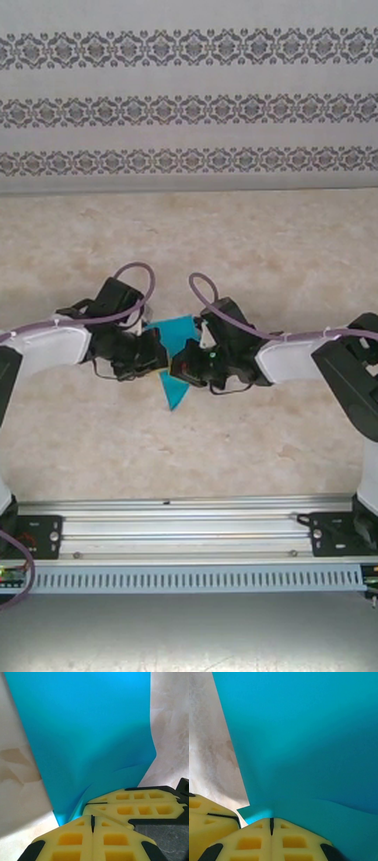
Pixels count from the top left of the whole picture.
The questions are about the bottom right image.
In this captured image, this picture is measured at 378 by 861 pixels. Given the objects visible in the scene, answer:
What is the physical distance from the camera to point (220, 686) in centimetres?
10.2

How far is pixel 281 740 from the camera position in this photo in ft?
0.249

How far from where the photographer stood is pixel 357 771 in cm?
5.6

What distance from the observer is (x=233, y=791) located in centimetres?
12.3

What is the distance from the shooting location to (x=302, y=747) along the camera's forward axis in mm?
69

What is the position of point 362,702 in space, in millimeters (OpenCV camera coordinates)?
(25, -20, 51)

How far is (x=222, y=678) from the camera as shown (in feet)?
0.321

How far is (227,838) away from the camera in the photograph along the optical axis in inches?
2.61

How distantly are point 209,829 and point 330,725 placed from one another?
67mm

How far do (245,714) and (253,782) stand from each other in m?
0.042

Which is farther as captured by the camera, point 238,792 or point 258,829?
point 238,792

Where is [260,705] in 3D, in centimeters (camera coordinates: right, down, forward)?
(-1.2, -3.2, 8.1)

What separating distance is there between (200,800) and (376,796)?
9.0cm

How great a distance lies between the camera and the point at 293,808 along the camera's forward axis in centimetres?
8.0

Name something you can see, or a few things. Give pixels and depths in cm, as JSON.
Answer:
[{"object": "sheet", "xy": [315, 743], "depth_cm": 6.5}]

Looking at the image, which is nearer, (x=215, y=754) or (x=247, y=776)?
(x=247, y=776)

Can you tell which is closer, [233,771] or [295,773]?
[295,773]
